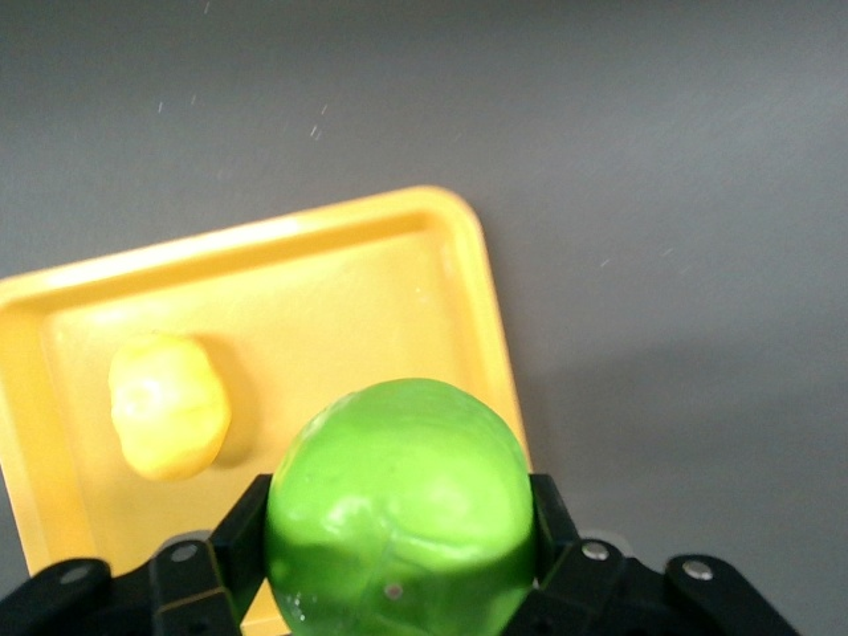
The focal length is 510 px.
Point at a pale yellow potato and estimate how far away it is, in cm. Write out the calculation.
Position in the image: (168, 396)
Endpoints: (146, 335), (191, 476)
Size in pixels = √((191 − 146)² + (476 − 335)²) = 148 px
True size ≈ 8.8 cm
Distance from the camera = focal length × true size ÷ size in pixels = 510 × 8.8 ÷ 148 = 30.3 cm
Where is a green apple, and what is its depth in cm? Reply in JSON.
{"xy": [399, 524], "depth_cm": 11.8}
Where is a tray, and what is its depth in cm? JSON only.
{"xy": [313, 305], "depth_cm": 34.9}
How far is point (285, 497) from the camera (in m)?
0.13
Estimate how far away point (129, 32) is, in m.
0.34
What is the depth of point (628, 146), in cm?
34.9
